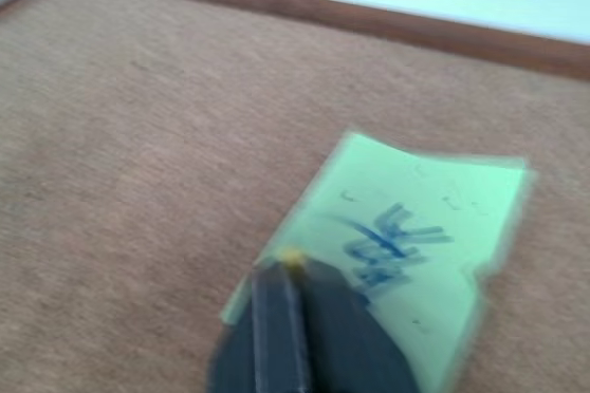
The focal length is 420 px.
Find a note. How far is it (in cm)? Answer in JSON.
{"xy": [415, 226], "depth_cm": 10.8}
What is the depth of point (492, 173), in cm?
11.6
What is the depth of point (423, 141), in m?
0.128
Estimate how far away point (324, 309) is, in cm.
7.6
